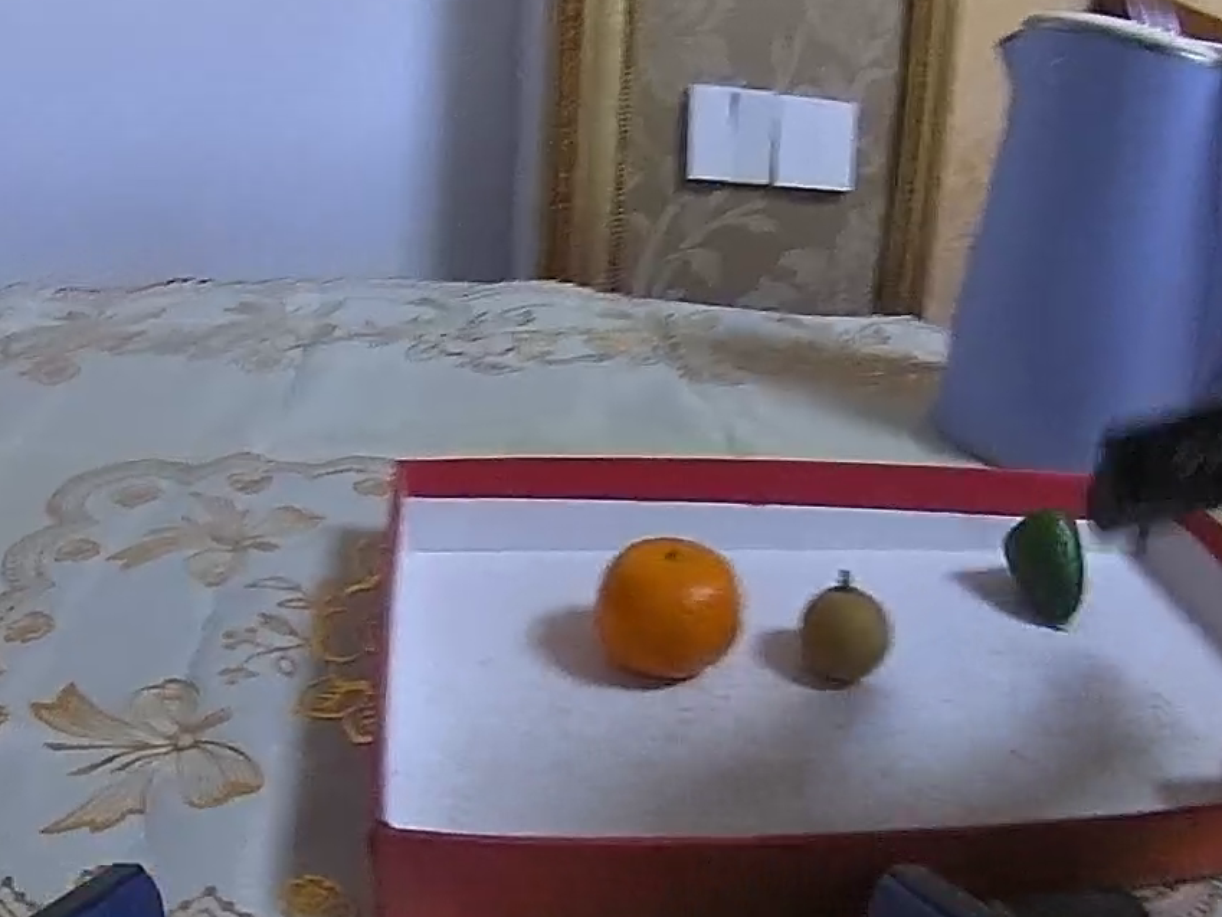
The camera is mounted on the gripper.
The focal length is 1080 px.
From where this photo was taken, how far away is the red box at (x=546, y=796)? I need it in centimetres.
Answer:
27.6 centimetres.
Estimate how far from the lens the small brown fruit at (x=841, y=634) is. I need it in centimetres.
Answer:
31.4 centimetres.
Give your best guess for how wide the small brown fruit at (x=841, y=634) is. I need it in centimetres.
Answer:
3.0 centimetres.
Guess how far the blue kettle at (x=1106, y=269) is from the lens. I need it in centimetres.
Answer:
42.7 centimetres.
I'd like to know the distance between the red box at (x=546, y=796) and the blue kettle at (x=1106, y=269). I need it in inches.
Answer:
14.5 inches.
